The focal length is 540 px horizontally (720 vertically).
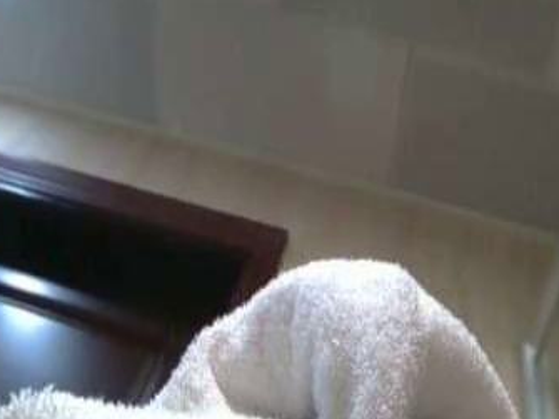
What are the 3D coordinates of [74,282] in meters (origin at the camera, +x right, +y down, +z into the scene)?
(-0.448, 0.123, 1.228)

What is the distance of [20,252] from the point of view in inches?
49.98

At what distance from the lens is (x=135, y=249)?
1.209 meters

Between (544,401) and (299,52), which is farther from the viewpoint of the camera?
(299,52)

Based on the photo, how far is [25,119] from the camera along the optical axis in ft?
4.799

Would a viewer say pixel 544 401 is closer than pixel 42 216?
Yes

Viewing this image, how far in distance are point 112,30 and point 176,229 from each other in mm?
452

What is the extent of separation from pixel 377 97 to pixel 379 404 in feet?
3.750

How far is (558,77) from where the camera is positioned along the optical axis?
1.150m

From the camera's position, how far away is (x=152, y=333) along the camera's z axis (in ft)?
3.782

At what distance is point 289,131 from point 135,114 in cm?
40.8

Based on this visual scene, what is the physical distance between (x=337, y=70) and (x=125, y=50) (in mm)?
528

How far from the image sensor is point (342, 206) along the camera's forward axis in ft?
4.355

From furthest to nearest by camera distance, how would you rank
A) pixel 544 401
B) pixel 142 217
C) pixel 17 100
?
pixel 17 100 → pixel 142 217 → pixel 544 401

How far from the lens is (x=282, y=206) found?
1305mm

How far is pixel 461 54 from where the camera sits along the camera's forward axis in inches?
47.08

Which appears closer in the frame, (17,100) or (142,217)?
(142,217)

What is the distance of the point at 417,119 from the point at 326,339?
3.737 feet

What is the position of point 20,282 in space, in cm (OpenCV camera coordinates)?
(-55.7, 12.2, 121.8)

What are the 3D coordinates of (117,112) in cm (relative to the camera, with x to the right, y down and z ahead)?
(-41.6, -18.6, 147.3)

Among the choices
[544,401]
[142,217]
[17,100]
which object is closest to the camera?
[544,401]

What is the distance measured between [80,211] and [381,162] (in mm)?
703

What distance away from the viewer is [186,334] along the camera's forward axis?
3.646ft
